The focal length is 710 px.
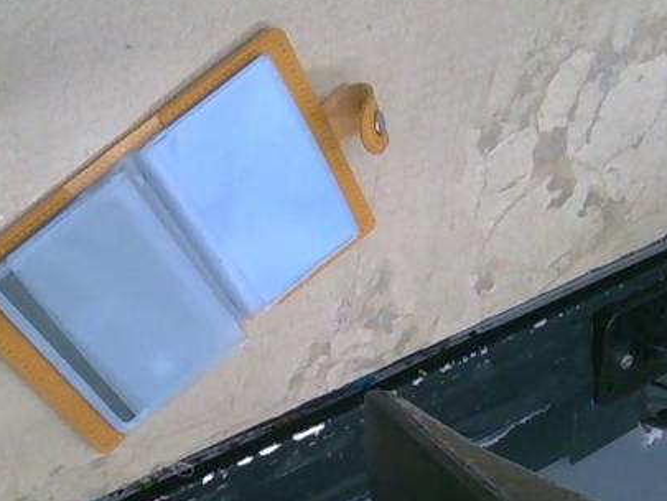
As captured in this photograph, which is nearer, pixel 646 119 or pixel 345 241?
pixel 345 241

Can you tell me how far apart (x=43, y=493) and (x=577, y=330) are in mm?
322

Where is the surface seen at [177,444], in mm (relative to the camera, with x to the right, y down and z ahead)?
(-72, 89, 316)

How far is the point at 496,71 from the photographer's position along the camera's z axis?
352 millimetres

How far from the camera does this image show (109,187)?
0.250 metres

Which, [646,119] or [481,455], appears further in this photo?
[646,119]

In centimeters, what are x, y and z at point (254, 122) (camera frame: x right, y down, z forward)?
(-3.1, -4.9, 27.3)

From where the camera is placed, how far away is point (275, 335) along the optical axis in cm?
32.9

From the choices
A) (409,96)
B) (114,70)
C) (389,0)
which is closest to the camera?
(114,70)

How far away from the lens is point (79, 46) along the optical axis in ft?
0.769

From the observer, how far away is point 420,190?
1.147 ft

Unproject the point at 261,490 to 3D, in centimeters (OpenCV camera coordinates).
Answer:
(-3.7, 12.1, 35.1)

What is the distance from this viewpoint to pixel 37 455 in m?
0.275

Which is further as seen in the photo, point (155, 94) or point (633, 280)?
point (633, 280)

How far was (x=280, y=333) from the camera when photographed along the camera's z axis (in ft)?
1.082

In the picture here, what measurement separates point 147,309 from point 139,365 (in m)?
0.024

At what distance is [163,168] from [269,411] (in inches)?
5.54

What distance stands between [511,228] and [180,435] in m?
0.205

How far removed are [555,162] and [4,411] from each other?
0.301 metres

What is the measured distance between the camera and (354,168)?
322 mm

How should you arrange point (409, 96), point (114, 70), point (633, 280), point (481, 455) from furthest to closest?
point (633, 280) > point (409, 96) > point (114, 70) > point (481, 455)

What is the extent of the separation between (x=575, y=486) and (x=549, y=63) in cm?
30.2

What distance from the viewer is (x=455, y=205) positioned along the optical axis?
1.202 ft
